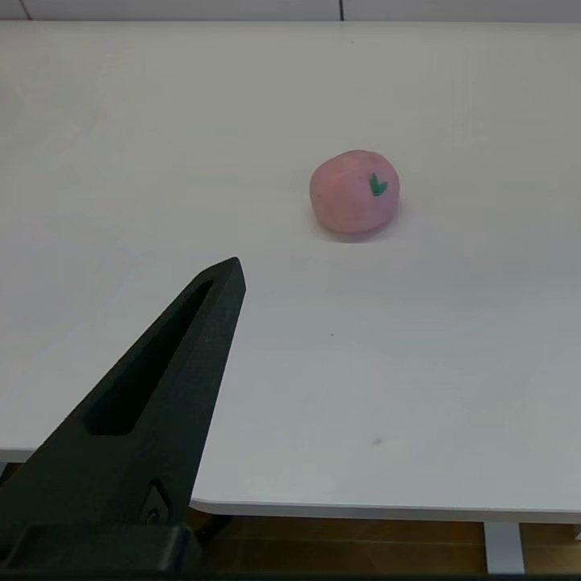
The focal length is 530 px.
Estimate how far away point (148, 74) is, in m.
0.515
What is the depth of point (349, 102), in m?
0.492
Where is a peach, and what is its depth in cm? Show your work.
Position in the image: (355, 182)
Edge pixels: (310, 192), (399, 192)
Span in the image = 399 - 310 = 89 px
Physical span ≈ 6.1 cm
Depth = focal length × physical span / span in the image = 530 × 6.1 / 89 = 36.3 cm
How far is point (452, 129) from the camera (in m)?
0.467
